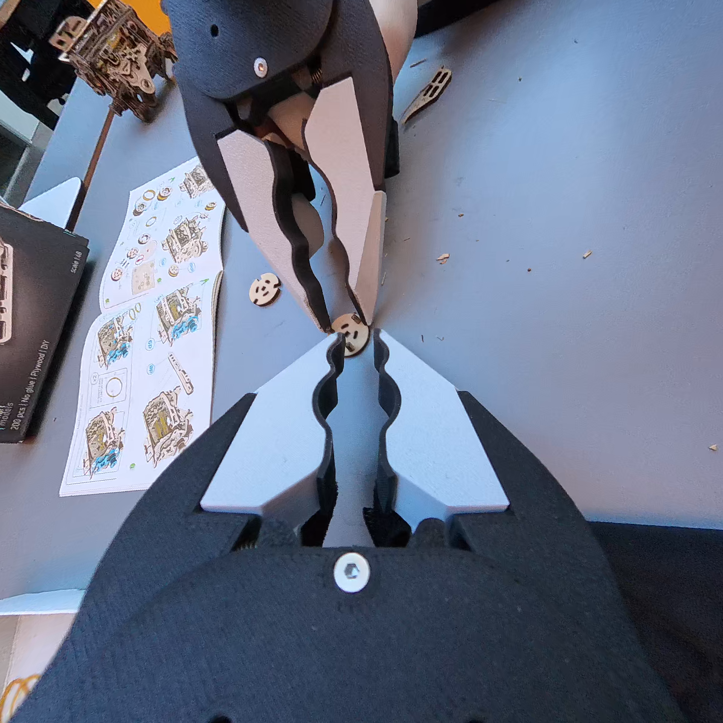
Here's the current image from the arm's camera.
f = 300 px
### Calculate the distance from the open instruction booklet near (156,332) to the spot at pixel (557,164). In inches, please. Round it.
It's about 11 inches.

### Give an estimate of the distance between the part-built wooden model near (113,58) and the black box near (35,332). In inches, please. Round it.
About 12 inches apart.

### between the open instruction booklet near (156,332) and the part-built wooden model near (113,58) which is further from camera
The part-built wooden model sits farther back.

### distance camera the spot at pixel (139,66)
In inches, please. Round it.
Depth: 13 inches.

